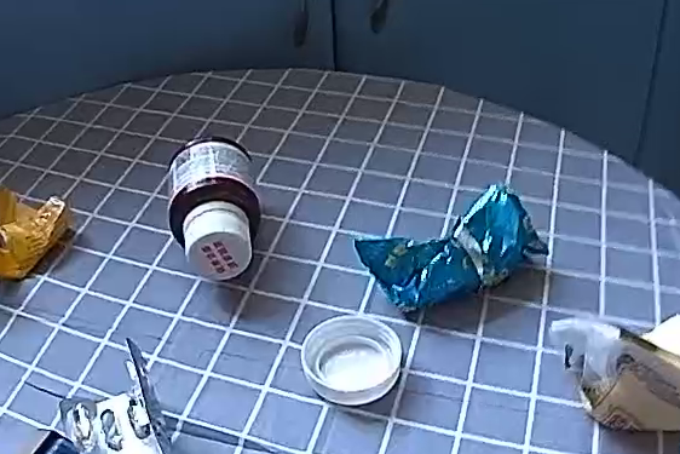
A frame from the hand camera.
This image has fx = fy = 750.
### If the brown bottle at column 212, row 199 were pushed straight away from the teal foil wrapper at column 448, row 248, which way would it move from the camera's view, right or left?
Left.

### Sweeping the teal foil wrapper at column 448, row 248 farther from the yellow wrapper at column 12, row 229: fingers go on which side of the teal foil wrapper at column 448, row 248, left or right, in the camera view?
Left.

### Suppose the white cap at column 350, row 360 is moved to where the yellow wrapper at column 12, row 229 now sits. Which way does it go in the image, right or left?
Left.

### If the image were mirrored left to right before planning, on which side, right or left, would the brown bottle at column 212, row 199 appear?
Right.

